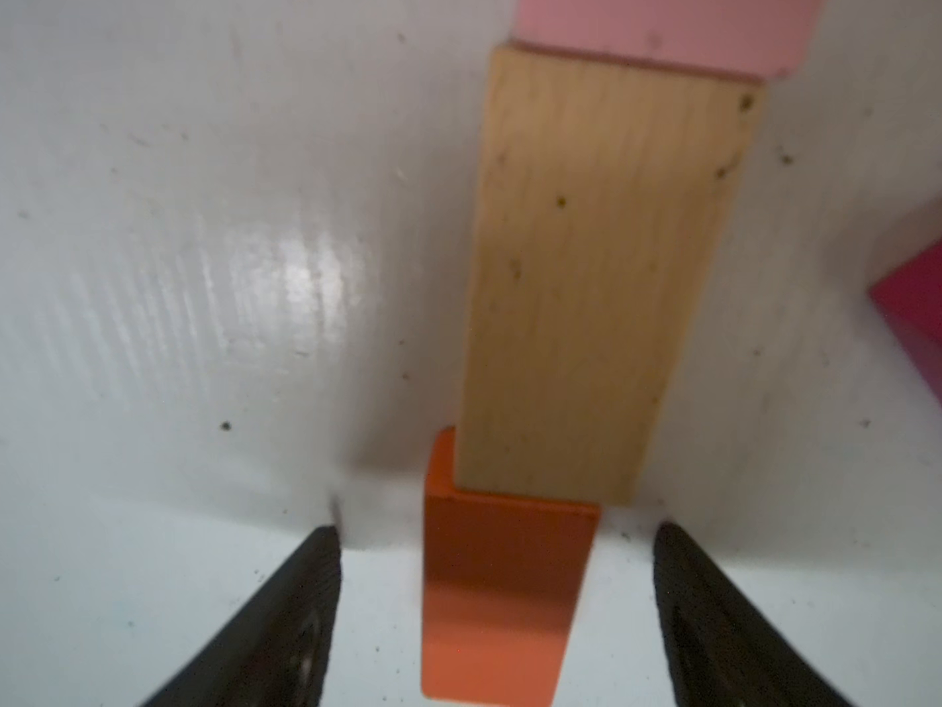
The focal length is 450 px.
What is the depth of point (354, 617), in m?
0.107
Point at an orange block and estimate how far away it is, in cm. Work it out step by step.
Pixel: (506, 548)
Opposite edges: (424, 559), (577, 598)
Apparent span = sqrt((577 - 424)^2 + (598 - 559)^2) = 158 px
Real span ≈ 2.9 cm
Distance = focal length * real span / apparent span = 450 * 2.9 / 158 = 8.3 cm
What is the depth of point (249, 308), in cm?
7.5
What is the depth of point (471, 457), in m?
0.069
